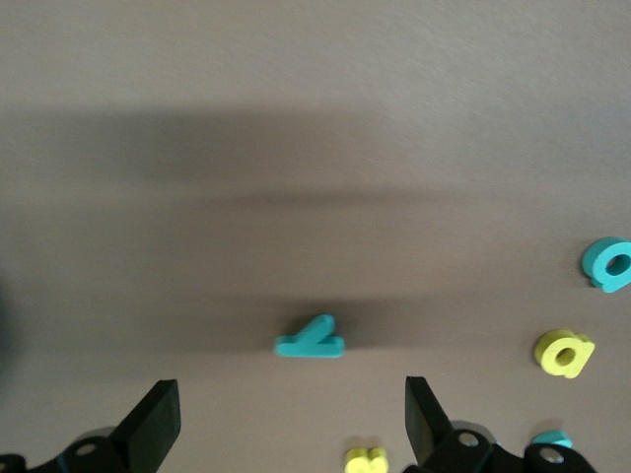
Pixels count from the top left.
depth reading for the surface at 90,265 (cm) = 19.2
farther object (the surface at 179,293 | the surface at 159,417) = surface at 179,293
the surface at 593,448 depth from viewpoint (cm) = 23.3
